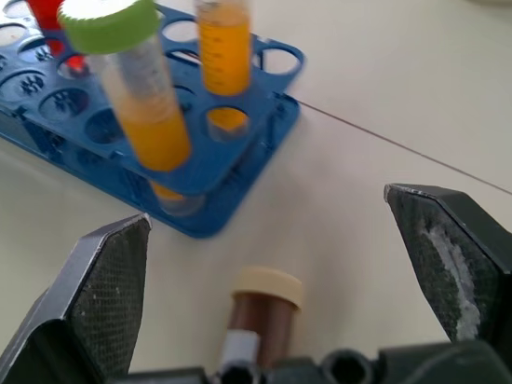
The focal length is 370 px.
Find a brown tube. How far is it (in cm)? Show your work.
Pixel: (267, 294)
Opposite edges: (232, 313), (291, 324)
Size in the image = √((291 - 232)² + (324 - 313)²) = 60 px
Actual size ≈ 2.8 cm
Depth = focal length · actual size / size in the image = 370 · 2.8 / 60 = 17.3 cm
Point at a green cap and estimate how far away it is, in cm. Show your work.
Pixel: (110, 15)
Opposite edges: (63, 28), (154, 5)
Size in the image = √((154 - 63)² + (28 - 5)²) = 94 px
Actual size ≈ 3.1 cm
Depth = focal length · actual size / size in the image = 370 · 3.1 / 94 = 12.2 cm
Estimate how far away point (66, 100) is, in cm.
20.4
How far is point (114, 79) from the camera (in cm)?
13.7
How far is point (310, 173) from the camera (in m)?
0.233
